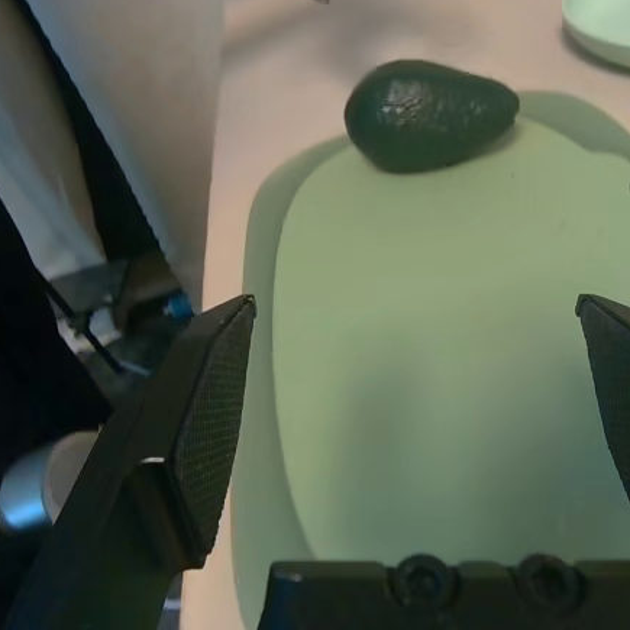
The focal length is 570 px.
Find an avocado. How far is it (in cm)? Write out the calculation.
Position in the image: (420, 115)
Edges: (349, 99), (493, 140)
Size in the image = √((493 − 349)² + (140 − 99)²) = 150 px
True size ≈ 8.3 cm
Distance from the camera = focal length × true size / size in the image = 570 × 8.3 / 150 = 31.5 cm
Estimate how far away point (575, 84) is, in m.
0.369
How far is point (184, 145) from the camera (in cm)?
110.2
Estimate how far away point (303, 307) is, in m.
0.277
